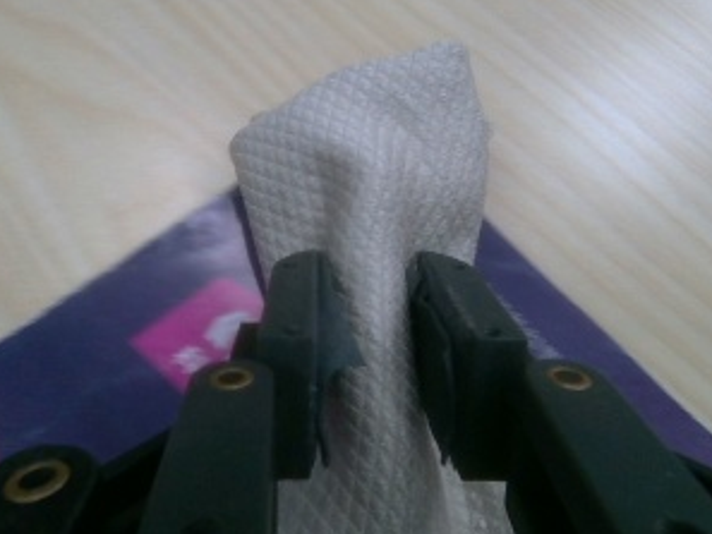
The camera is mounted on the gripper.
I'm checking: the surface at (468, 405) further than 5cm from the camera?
yes
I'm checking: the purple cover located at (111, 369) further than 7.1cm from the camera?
yes
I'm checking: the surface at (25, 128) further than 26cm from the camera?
no
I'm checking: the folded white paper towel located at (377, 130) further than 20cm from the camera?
no
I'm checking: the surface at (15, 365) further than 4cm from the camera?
yes
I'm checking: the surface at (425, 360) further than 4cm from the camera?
yes
